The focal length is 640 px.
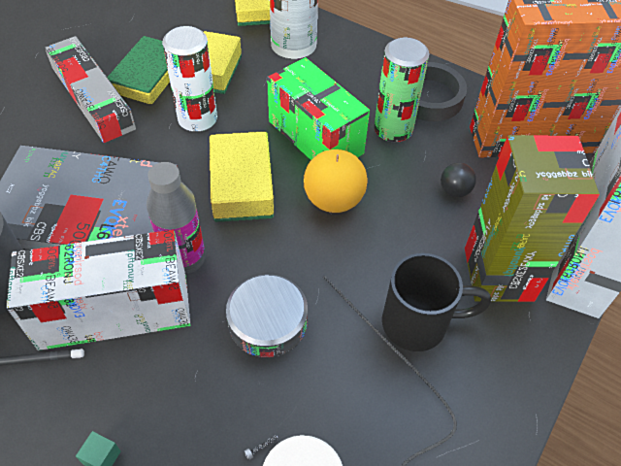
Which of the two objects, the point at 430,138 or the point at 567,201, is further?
the point at 430,138

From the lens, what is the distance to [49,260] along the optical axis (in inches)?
24.46

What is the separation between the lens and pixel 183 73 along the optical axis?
771mm

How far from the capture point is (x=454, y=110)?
34.38 inches

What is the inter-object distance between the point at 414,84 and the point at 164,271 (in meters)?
0.377

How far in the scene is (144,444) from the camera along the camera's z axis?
609mm

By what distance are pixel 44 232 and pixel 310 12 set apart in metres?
0.466

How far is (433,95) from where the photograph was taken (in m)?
0.909

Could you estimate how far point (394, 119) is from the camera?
81.5 centimetres

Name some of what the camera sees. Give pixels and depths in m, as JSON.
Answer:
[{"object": "box", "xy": [99, 289], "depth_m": 0.603}, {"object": "sponge", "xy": [142, 72], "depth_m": 0.885}, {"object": "book", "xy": [74, 197], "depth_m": 0.754}, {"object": "can", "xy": [400, 88], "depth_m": 0.773}]

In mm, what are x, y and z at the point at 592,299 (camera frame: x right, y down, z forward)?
(301, 71, 680)

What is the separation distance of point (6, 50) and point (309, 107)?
1.628 feet

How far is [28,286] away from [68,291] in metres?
0.039

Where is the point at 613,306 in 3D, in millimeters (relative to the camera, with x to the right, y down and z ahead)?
(683, 165, 1431)

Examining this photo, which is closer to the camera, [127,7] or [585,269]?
[585,269]

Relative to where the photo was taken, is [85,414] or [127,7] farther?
[127,7]

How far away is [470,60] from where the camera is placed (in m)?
1.928

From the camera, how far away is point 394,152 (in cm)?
84.1
